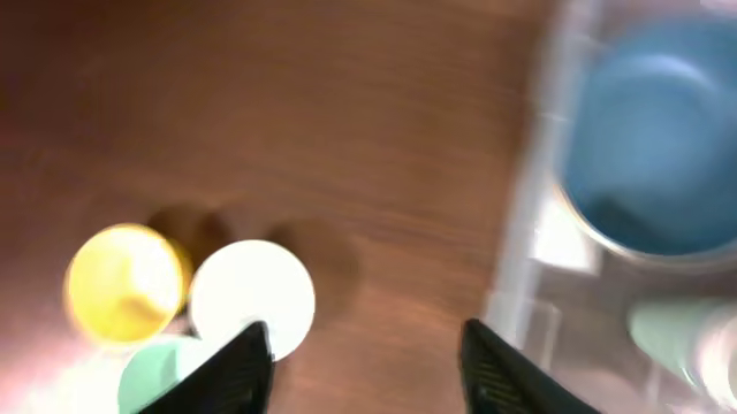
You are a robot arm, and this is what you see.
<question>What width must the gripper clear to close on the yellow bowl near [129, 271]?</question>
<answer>11.5 cm</answer>
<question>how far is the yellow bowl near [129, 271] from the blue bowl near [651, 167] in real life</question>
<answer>55.9 cm</answer>
